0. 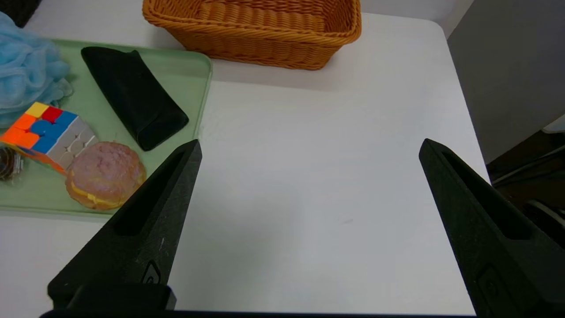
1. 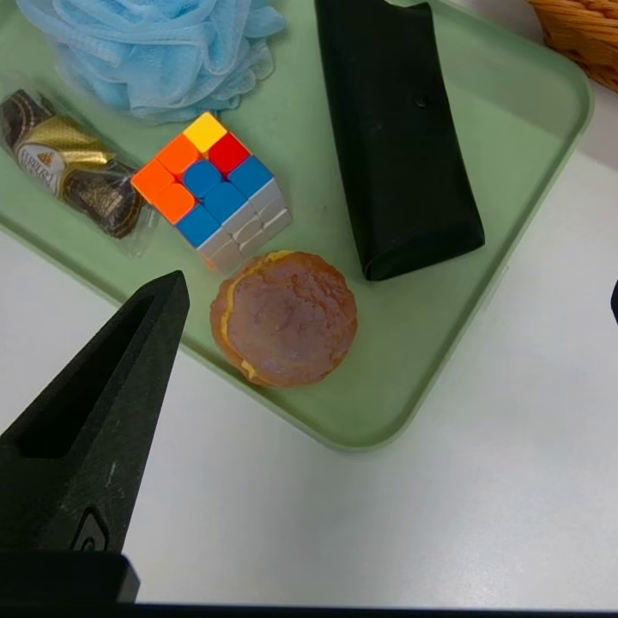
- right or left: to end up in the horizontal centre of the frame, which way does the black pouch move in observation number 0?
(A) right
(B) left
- (A) right
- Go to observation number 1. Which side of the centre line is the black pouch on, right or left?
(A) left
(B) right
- (B) right
